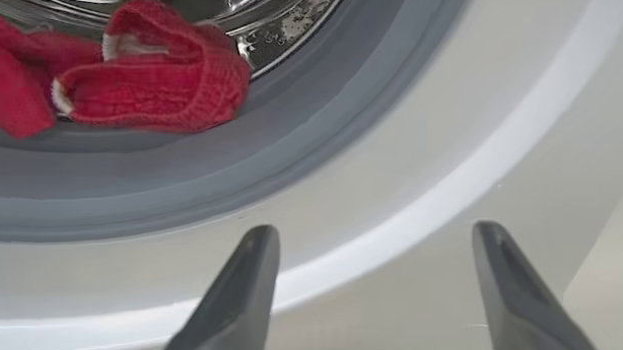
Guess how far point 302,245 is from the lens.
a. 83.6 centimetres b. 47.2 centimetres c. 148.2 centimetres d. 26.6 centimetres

d.

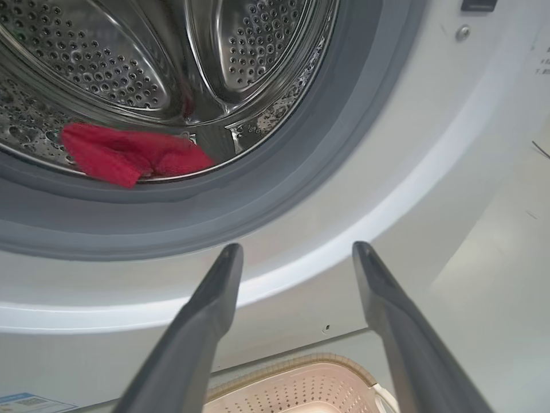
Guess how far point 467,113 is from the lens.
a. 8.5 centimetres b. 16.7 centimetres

b.

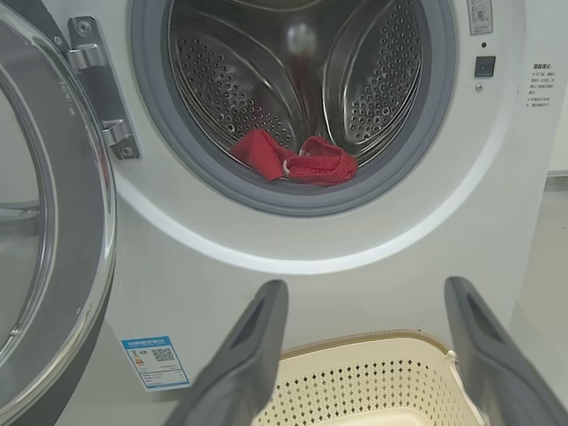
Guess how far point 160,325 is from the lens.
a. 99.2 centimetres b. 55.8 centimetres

b.

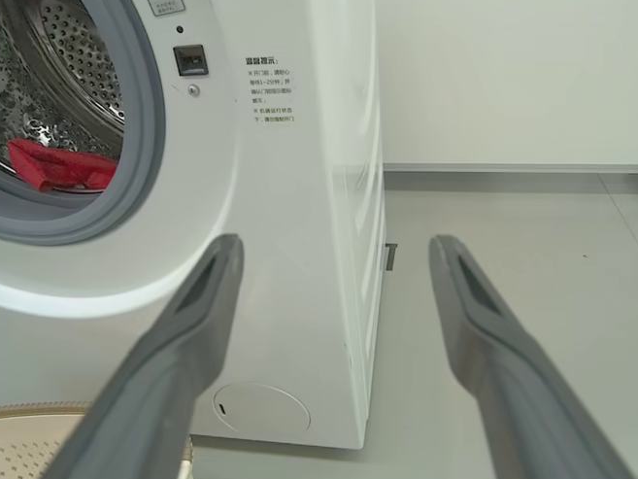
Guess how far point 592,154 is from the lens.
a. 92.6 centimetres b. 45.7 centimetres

a.

